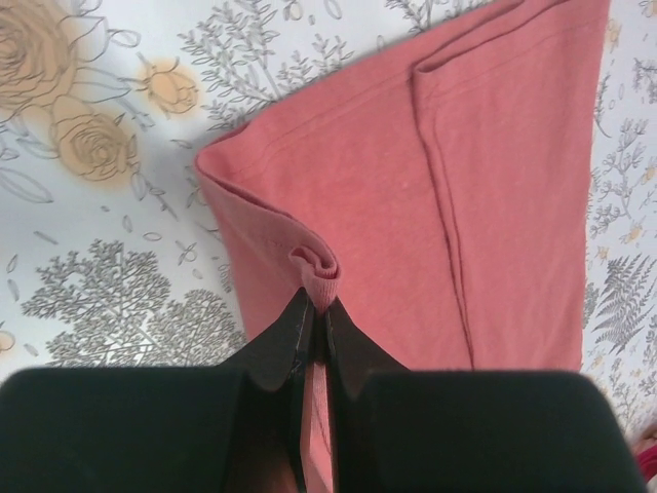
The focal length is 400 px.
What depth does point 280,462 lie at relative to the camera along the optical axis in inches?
2.74

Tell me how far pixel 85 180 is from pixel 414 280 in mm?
198

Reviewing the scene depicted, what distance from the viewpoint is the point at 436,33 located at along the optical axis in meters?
0.210

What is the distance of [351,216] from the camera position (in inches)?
9.01

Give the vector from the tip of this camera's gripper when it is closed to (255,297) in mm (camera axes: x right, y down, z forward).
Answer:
(-32, 6, 57)

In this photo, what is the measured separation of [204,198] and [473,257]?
192 mm

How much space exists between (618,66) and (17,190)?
1.210ft

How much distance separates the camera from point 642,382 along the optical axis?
524mm

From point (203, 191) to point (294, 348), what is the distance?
115 mm

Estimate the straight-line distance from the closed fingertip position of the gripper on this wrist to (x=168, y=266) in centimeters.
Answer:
8.5

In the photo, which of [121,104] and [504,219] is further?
[504,219]

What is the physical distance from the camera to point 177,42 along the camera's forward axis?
162mm

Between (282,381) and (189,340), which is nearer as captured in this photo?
(282,381)

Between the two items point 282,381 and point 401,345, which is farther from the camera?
point 401,345

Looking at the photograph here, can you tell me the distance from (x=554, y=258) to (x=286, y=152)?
247mm

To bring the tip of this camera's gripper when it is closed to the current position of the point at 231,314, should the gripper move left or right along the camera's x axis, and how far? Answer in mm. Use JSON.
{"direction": "left", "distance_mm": 47}

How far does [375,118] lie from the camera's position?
213 millimetres

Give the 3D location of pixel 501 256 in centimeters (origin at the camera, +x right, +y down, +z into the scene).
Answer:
(13.3, 0.4, 29.5)

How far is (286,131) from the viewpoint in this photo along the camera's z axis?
193 mm

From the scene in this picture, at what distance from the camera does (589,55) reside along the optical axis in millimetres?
249

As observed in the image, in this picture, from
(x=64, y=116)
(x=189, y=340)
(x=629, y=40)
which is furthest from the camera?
(x=629, y=40)

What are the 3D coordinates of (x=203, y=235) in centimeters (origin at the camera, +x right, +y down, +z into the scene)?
(-5.7, -0.7, 19.6)

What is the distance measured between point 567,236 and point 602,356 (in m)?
0.214

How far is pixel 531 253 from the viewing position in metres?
0.307

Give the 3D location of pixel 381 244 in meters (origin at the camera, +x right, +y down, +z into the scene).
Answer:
(0.037, -0.003, 0.246)

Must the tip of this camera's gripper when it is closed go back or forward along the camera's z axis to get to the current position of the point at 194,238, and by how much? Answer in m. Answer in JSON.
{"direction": "forward", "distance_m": 0.045}

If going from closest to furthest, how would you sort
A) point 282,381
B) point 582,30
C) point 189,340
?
1. point 282,381
2. point 189,340
3. point 582,30
